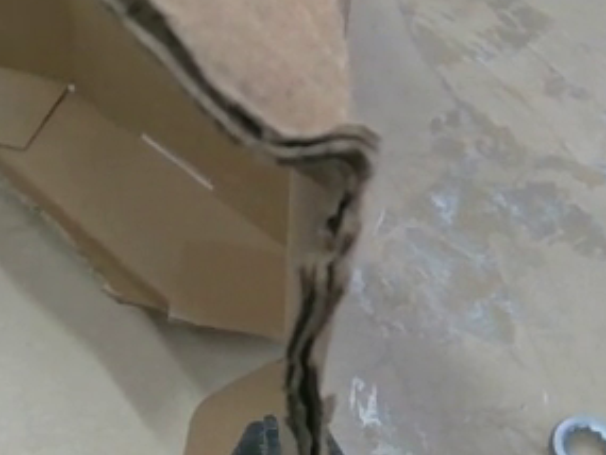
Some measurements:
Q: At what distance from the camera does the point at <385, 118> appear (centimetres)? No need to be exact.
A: Roughly 54 centimetres.
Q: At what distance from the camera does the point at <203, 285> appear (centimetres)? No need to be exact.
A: Roughly 41 centimetres.
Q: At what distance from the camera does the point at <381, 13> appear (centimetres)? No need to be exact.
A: Roughly 60 centimetres.
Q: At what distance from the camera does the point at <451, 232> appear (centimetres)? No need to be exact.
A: Roughly 48 centimetres.
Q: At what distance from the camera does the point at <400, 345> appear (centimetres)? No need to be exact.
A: Roughly 43 centimetres.
